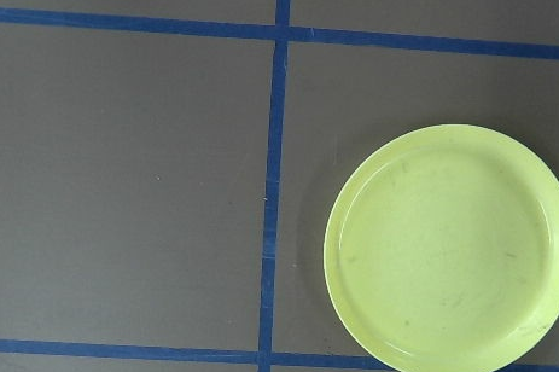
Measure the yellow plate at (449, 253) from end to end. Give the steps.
Actual size ~ 18.7 cm
Endpoints: (359, 343), (542, 161)
Size in pixels = sqrt((542 - 359)**2 + (343 - 161)**2) = 258 px
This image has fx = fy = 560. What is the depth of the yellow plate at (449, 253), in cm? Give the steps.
Distance from the camera = focal length * actual size / size in pixels = 560 * 18.7 / 258 = 40.6 cm
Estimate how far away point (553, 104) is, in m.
0.41
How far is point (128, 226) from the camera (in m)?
0.41
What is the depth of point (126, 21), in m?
0.40
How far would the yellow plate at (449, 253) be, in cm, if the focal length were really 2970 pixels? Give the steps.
Distance from the camera = focal length * actual size / size in pixels = 2970 * 18.7 / 258 = 215.3 cm
